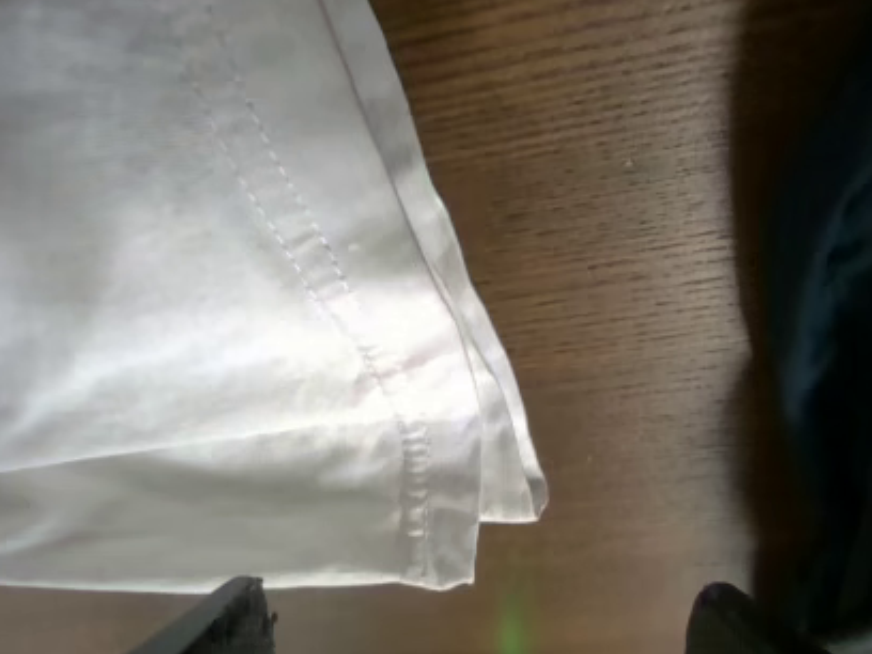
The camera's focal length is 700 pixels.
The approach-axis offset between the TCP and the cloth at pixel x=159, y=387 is 6 centimetres.
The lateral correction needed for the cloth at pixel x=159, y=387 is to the left.
